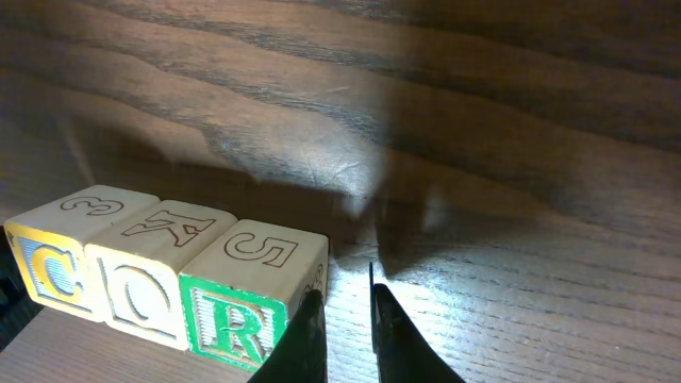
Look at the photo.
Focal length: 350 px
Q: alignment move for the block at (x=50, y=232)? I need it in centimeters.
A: Left by 7.9cm, then up by 2.1cm
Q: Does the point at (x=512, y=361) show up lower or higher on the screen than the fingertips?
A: Lower
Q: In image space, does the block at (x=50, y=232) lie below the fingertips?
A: No
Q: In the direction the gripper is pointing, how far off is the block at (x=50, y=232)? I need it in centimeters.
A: 0.9cm
